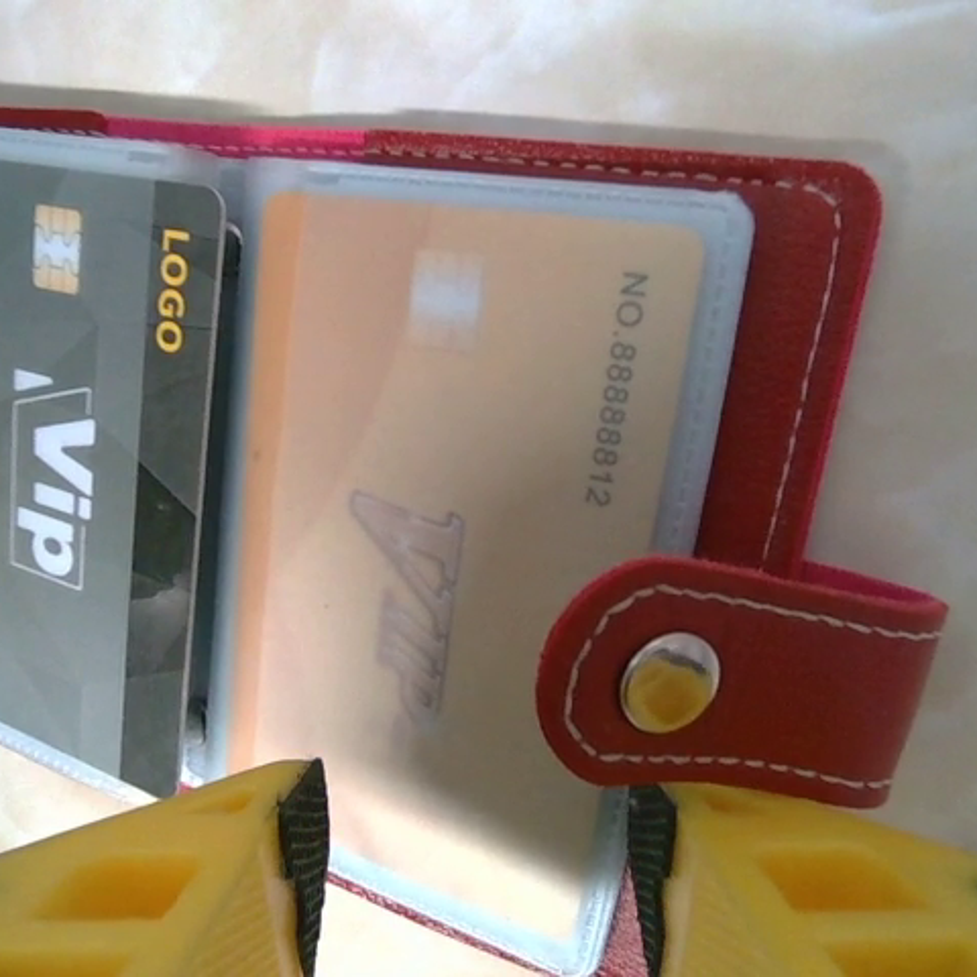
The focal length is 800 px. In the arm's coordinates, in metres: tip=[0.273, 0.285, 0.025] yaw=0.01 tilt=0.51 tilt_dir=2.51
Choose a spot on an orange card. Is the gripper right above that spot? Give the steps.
Orange card: at (434, 509)
Spot straight below the gripper: (496, 780)
Error right in the picture ≈ -0.008 m
Error up in the picture ≈ 0.033 m
Picture right, in the arm's axes = (cos(yaw), sin(yaw)) = (cos(0.01), sin(0.01)) = (1.000, 0.010)
Picture up, in the arm's axes = (-sin(yaw), cos(yaw)) = (-0.010, 1.000)
Move = error right * picture right + error up * picture up = -0.008 * (1.000, 0.010) + 0.033 * (-0.010, 1.000) = (-0.008, 0.033) m
Target = tip + move = (0.273, 0.285) + (-0.008, 0.033) = (0.265, 0.318) m
Distance to move = sqrt((-0.008)^2 + 0.033^2) = 0.034 m
Lined up (within 0.02 m)? 0.034 >= 0.02, so no
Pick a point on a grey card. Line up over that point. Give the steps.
Grey card: at (68, 448)
Spot straight below the gripper: (496, 780)
Error right in the picture ≈ -0.067 m
Error up in the picture ≈ 0.039 m
Picture right, in the arm's axes = (cos(yaw), sin(yaw)) = (cos(0.01), sin(0.01)) = (1.000, 0.010)
Picture up, in the arm's axes = (-sin(yaw), cos(yaw)) = (-0.010, 1.000)
Move = error right * picture right + error up * picture up = -0.067 * (1.000, 0.010) + 0.039 * (-0.010, 1.000) = (-0.067, 0.038) m
Target = tip + move = (0.273, 0.285) + (-0.067, 0.038) = (0.206, 0.323) m
Distance to move = sqrt((-0.067)^2 + 0.038^2) = 0.077 m
Lined up before the move (within 0.02 m)? 0.077 >= 0.02, so no
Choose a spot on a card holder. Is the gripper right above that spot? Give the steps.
Card holder: at (800, 306)
Spot straight below the gripper: (496, 780)
Error right in the picture ≈ 0.032 m
Error up in the picture ≈ 0.056 m
Picture right, in the arm's axes = (cos(yaw), sin(yaw)) = (cos(0.01), sin(0.01)) = (1.000, 0.010)
Picture up, in the arm's axes = (-sin(yaw), cos(yaw)) = (-0.010, 1.000)
Move = error right * picture right + error up * picture up = 0.032 * (1.000, 0.010) + 0.056 * (-0.010, 1.000) = (0.031, 0.056) m
Target = tip + move = (0.273, 0.285) + (0.031, 0.056) = (0.304, 0.341) m
Distance to move = sqrt(0.031^2 + 0.056^2) = 0.064 m
Lined up (within 0.02 m)? 0.064 >= 0.02, so no
